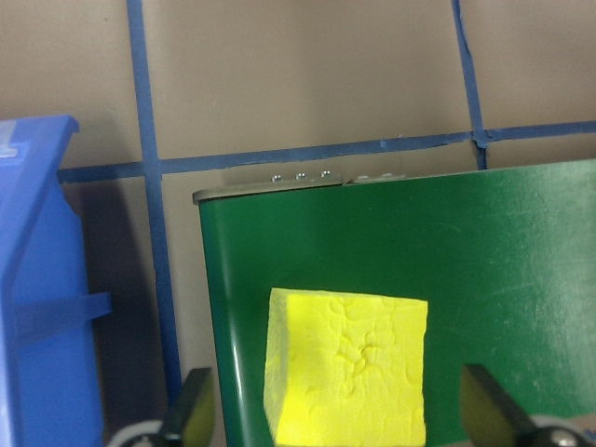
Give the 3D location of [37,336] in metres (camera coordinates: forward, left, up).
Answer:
(0.182, 0.112, -0.048)

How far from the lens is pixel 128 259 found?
0.911ft

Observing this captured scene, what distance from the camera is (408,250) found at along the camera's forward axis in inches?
9.15

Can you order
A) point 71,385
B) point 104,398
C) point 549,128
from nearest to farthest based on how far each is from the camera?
point 71,385 < point 104,398 < point 549,128

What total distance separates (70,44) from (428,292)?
0.266 metres

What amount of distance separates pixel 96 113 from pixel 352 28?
0.180 metres

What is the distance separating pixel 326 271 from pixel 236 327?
5.4cm

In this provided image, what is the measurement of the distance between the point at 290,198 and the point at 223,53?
126mm

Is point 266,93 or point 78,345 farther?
point 266,93

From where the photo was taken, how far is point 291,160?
289 mm

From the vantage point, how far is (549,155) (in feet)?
1.039

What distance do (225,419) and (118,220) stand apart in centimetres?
14.2

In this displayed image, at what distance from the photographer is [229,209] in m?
0.218

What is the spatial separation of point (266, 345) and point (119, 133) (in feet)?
0.537

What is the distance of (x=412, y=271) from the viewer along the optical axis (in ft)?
0.761

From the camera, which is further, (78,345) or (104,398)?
(104,398)

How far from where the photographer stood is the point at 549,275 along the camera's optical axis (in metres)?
0.243

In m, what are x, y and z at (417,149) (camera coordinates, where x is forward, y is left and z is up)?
(0.302, -0.081, 0.052)

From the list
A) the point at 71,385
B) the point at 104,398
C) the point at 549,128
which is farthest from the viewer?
the point at 549,128

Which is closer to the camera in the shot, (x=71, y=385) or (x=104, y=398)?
(x=71, y=385)

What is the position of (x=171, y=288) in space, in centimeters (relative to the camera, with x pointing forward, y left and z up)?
(28.0, 8.4, -4.2)

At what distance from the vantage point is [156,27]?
11.01 inches

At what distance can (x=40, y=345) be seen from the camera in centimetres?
18.6
